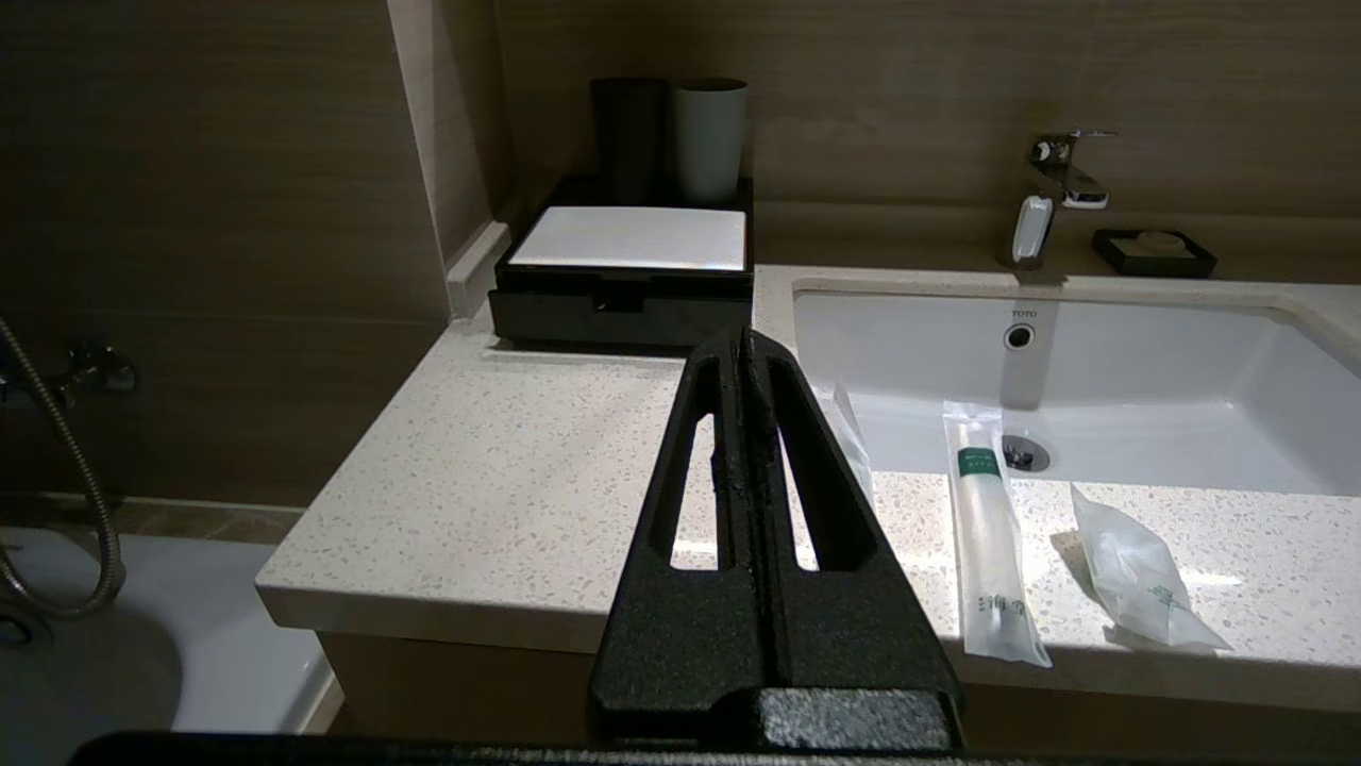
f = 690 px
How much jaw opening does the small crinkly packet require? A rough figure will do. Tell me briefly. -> It measures about 4 cm.
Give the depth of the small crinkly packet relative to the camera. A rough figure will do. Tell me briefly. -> Around 35 cm.
